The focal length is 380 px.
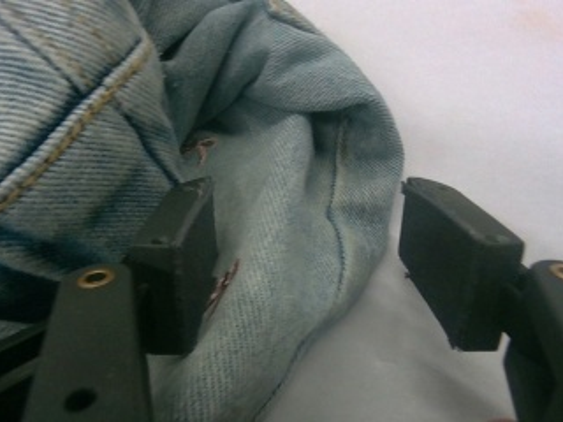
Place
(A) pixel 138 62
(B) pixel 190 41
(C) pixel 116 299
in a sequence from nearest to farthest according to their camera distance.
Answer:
(C) pixel 116 299
(A) pixel 138 62
(B) pixel 190 41

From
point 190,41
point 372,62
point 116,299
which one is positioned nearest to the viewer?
point 116,299

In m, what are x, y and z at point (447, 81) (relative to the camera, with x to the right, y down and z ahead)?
(0.065, -0.051, 0.150)

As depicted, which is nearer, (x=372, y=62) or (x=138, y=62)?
(x=138, y=62)

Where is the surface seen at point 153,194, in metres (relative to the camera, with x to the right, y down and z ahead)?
(-0.032, -0.004, 0.095)

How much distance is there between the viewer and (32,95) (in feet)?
0.28

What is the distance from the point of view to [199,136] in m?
0.14

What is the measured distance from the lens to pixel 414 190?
91 mm

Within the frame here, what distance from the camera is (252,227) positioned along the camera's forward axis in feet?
0.30

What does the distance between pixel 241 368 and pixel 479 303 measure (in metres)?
0.05

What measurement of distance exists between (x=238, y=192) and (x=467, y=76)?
0.11m

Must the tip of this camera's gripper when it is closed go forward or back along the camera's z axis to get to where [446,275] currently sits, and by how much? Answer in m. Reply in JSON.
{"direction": "back", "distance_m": 0.033}

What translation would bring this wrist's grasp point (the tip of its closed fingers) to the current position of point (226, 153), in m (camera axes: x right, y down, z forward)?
(-0.027, -0.025, 0.014)

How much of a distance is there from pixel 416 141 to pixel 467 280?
7.6cm

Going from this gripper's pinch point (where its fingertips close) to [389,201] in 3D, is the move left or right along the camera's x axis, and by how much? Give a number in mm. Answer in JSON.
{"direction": "right", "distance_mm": 21}

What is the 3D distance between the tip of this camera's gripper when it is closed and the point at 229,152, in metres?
0.04

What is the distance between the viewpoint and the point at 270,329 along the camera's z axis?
7.9 cm

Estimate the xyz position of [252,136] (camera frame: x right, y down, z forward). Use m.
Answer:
(-0.010, -0.025, 0.127)

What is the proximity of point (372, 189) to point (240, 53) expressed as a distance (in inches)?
2.35

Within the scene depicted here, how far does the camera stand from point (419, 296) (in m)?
0.11

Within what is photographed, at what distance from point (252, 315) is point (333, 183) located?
4.8cm

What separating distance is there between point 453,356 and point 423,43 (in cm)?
12.9

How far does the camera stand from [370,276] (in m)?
0.10

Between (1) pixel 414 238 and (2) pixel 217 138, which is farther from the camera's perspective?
(2) pixel 217 138

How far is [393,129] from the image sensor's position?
4.26 inches

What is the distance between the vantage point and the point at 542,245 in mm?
110
